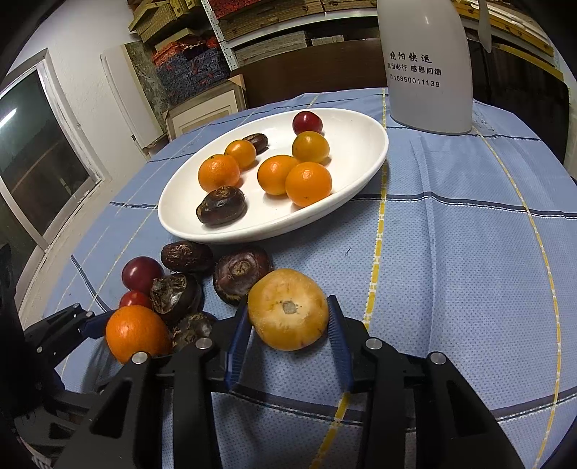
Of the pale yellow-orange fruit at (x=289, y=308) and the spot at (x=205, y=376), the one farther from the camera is the pale yellow-orange fruit at (x=289, y=308).
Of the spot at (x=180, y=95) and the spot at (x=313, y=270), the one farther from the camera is the spot at (x=180, y=95).
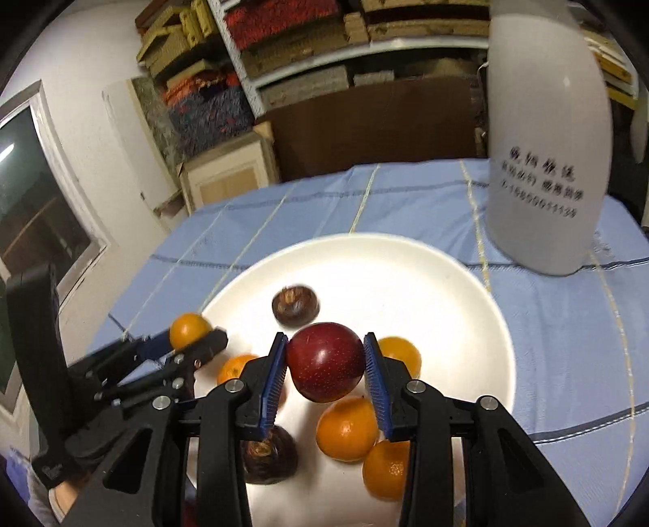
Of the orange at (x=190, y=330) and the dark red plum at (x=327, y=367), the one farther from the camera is the orange.
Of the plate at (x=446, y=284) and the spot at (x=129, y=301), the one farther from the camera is the spot at (x=129, y=301).
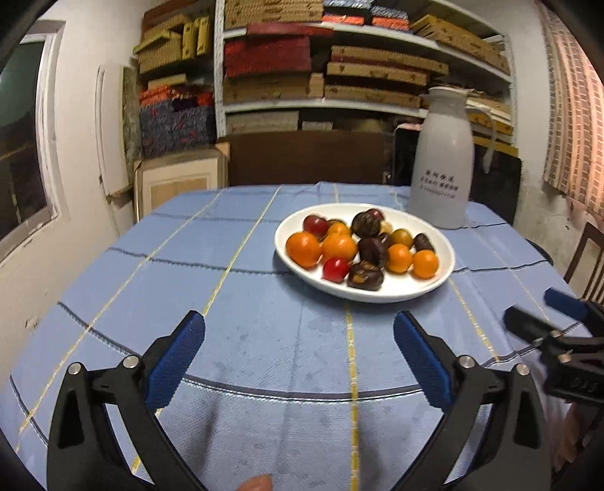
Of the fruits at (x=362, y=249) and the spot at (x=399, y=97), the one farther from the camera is the spot at (x=399, y=97).
